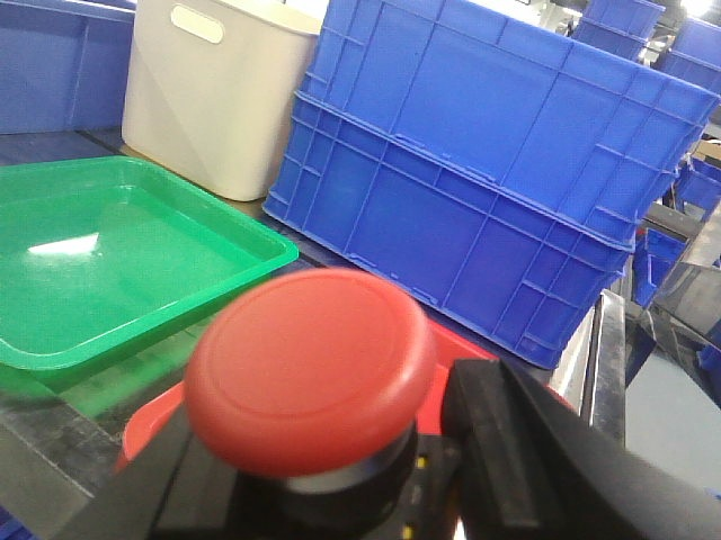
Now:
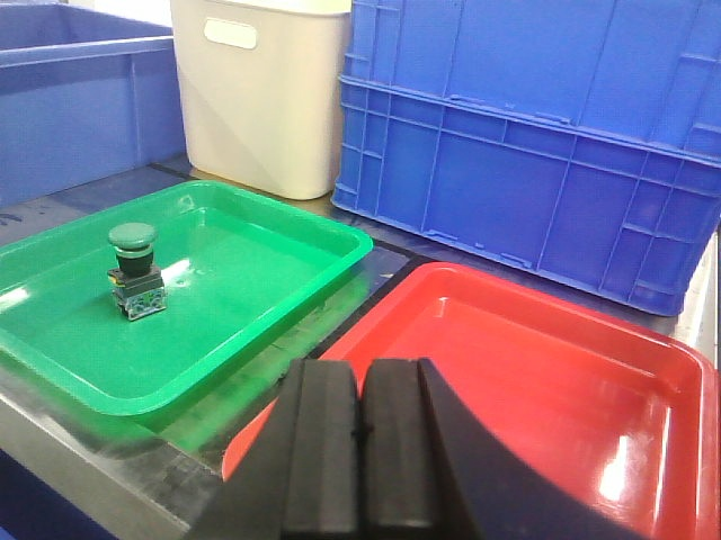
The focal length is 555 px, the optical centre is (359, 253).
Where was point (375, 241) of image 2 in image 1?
[300, 253]
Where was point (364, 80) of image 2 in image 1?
[319, 100]
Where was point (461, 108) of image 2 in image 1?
[403, 147]
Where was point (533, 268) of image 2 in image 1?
[438, 305]
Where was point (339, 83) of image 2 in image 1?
[294, 97]
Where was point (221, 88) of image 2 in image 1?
[174, 73]
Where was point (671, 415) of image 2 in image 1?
hidden
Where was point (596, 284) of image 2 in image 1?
[490, 329]
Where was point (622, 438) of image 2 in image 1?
hidden
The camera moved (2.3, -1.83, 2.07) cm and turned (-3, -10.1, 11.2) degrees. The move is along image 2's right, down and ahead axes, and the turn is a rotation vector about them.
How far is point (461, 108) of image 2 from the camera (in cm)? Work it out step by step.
Match in image 1: (403, 147)
Lens distortion: small
Without the rotation = (403, 147) rotated by (3, 10.1, -11.2) degrees = (479, 97)
Disparity in x = 479 - 461 = 18 px
Pixels from centre = 479 - 359 = 120 px
Depth = (focal length · move right - pixels from centre · move ahead) / disparity = (555 · 2.3 - 120 · 2.07) / 18 = (1276.5 - 248.4) / 18 = 1028.1 / 18 = 57.1 cm
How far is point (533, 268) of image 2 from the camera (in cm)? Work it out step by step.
Match in image 1: (438, 305)
Lens distortion: small
Without the rotation = (438, 305) rotated by (3, 10.1, -11.2) degrees = (547, 251)
Disparity in y = 251 - 268 = -17 px
Pixels from centre = 251 - 253 = -2 px
Depth = (focal length · move down - pixels from centre · move ahead) / disparity = (555 · (-1.83) - (-2) · 2.07) / (-17) = (-1015.65 - (-4.14)) / (-17) = -1011.51 / (-17) = 59.5 cm
